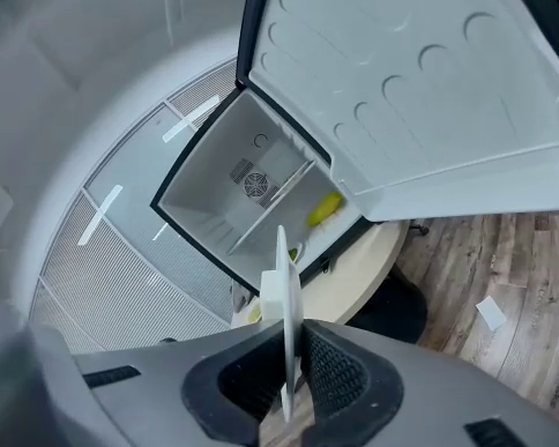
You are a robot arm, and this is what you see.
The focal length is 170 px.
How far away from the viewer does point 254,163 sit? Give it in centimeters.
59.7
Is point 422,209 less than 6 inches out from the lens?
Nope
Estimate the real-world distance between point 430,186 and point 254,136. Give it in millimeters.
536
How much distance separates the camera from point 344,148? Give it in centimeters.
29.5
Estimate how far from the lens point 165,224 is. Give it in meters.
1.346
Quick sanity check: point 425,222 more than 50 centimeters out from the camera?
Yep
